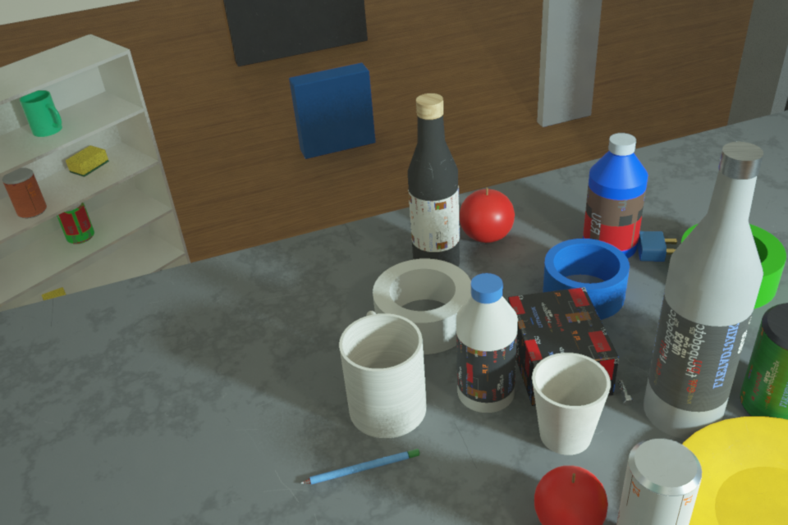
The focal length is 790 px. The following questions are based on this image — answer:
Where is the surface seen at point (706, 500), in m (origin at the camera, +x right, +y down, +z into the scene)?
(0.281, 0.214, 0.708)

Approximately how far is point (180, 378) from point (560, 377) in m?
0.418

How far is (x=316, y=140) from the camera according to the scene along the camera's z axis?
3.087m

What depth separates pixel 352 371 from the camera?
2.472ft

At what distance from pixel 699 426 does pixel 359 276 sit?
44.2 cm

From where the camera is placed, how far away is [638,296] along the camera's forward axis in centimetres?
94.2

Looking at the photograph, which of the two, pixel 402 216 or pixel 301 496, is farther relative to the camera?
pixel 402 216

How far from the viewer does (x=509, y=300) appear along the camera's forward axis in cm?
86.8

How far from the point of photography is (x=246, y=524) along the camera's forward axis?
28.68 inches

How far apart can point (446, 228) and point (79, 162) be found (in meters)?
1.508

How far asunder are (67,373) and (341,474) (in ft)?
1.188

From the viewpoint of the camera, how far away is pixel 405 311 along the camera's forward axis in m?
0.876

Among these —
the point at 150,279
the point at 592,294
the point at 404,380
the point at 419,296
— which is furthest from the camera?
the point at 150,279

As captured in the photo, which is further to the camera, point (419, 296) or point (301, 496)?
point (419, 296)

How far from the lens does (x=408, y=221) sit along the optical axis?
109.8 centimetres

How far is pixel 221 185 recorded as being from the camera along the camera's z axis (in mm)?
3006

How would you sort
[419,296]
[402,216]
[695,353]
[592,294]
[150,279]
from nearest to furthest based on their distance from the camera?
1. [695,353]
2. [592,294]
3. [419,296]
4. [150,279]
5. [402,216]

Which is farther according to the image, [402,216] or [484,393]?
[402,216]

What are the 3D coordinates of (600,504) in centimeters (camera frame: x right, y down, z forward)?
(17.5, 20.5, 66.7)

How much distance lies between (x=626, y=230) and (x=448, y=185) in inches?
9.19

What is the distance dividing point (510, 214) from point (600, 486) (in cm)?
42.4

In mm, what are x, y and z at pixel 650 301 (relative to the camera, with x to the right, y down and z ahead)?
(304, 46, 933)

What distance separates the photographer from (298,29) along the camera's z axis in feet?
12.708
